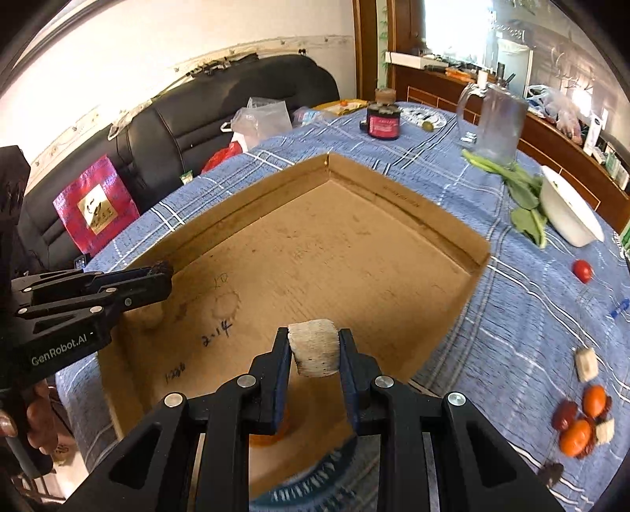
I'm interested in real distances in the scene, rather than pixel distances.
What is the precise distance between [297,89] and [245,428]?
1278mm

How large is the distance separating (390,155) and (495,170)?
0.184 meters

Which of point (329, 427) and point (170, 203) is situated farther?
point (170, 203)

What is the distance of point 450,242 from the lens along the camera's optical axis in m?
0.189

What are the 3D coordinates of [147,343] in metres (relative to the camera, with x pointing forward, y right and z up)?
(0.167, -0.142, -0.062)

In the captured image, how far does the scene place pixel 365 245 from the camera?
0.694 ft

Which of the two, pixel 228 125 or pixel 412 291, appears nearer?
pixel 412 291

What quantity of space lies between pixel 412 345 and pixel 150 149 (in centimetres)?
108.1

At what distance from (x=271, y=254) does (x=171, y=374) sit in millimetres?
133

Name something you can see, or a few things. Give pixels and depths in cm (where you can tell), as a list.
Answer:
- pale whitish chunk (315, 349): 10.4 cm
- white bowl (569, 215)
- shallow cardboard box (335, 252): 20.9 cm
- black sofa (221, 106): 81.1 cm

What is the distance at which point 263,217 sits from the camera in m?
0.245

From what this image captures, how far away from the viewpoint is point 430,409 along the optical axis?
0.063 m

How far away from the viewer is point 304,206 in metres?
0.251

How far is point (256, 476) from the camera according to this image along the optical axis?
10.8 centimetres

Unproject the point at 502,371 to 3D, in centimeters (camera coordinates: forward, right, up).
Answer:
(13.2, 14.8, -7.8)

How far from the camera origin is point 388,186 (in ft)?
0.705

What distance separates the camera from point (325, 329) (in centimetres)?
11.1

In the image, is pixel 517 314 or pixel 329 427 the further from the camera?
pixel 517 314
